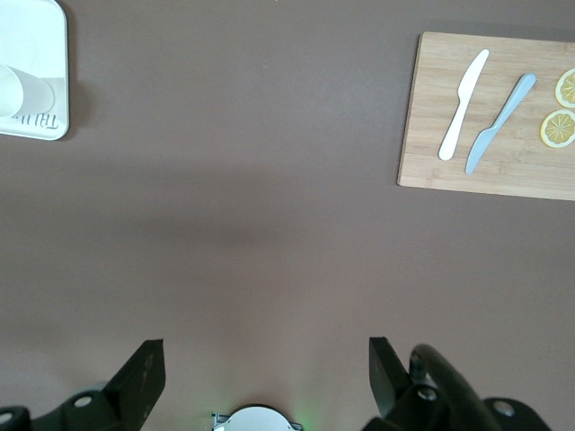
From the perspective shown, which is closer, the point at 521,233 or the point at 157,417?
the point at 521,233

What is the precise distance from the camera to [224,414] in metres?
0.72

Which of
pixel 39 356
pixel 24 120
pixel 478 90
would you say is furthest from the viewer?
pixel 39 356

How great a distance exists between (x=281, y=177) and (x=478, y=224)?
13.96 inches

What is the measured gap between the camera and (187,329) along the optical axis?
2.212 feet

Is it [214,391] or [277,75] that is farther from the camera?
[214,391]

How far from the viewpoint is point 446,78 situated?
54.4cm

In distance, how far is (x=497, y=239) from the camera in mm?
613

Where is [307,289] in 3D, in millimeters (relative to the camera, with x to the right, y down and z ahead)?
(34, 135, 647)

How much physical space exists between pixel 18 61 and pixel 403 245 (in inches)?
28.25

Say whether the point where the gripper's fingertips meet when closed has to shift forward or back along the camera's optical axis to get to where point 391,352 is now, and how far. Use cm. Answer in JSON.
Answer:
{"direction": "back", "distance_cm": 3.2}

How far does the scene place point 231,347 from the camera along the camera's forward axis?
681mm

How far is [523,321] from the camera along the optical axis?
64.9 cm

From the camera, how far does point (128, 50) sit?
55.8 centimetres

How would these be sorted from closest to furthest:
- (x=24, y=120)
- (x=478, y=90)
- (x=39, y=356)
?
(x=478, y=90) → (x=24, y=120) → (x=39, y=356)

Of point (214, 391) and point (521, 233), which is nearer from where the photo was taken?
point (521, 233)

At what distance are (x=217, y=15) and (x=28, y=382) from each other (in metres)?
0.81

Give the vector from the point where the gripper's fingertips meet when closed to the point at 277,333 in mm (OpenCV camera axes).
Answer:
(-13, 166, 507)

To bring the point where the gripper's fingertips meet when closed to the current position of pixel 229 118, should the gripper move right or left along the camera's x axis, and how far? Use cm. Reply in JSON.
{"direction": "left", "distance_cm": 8.9}

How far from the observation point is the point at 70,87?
1.883ft

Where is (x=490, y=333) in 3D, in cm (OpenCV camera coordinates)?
(38.2, 22.3, 65.7)

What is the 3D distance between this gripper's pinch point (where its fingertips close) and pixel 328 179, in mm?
457

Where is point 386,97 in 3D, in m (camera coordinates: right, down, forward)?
(0.158, -0.194, 0.562)

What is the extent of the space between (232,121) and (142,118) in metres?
0.15

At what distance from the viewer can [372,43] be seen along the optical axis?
21.41 inches

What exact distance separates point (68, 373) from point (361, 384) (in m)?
0.60

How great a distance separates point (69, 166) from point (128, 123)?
135 millimetres
